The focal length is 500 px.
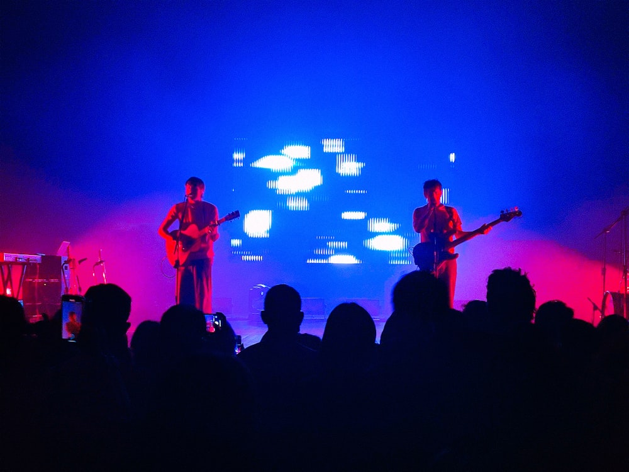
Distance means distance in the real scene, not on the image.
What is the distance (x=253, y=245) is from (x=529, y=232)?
5543 millimetres

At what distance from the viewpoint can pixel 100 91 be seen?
9117 millimetres

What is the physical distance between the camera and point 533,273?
9727 mm

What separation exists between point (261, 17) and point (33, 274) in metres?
5.64

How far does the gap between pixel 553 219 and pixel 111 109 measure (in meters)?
8.86

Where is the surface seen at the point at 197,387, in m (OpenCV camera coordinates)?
(-0.25, 0.33, 1.09)

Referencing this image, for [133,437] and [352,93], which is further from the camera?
[352,93]

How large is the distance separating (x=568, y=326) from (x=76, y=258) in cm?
969

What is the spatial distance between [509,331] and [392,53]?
309 inches

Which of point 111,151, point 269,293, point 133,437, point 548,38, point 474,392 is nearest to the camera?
point 133,437

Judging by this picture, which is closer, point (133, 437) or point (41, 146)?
point (133, 437)

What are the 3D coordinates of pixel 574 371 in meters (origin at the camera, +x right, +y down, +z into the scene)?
(1.04, 0.54, 1.99)

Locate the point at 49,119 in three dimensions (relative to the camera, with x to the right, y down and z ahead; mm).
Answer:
(-4955, -2169, 9328)

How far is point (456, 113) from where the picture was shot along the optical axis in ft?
32.2

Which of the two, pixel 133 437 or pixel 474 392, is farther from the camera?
pixel 474 392

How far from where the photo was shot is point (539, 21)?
822 centimetres

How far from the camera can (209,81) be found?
30.8 feet

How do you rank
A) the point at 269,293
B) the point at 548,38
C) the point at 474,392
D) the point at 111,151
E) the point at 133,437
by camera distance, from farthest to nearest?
the point at 111,151, the point at 548,38, the point at 269,293, the point at 474,392, the point at 133,437

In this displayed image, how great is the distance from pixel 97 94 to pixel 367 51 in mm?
4976

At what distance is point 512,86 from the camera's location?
9.32 m

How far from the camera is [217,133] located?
33.4 feet

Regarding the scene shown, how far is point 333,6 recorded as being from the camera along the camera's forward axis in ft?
26.7

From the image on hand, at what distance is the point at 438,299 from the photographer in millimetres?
2139
